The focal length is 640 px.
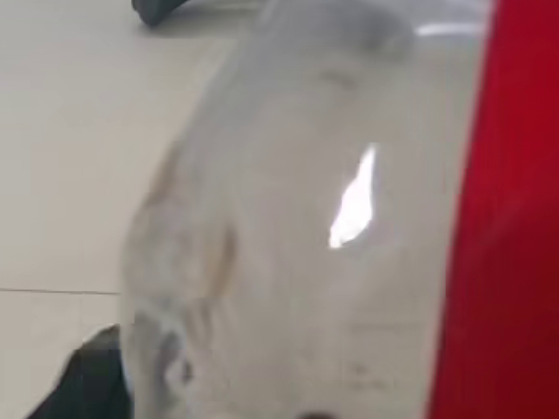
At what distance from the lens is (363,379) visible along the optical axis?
0.100 m

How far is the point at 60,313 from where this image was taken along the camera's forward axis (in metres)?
0.182

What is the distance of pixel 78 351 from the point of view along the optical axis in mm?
74

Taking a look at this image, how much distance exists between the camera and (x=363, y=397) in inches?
3.67

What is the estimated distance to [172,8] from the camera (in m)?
0.398
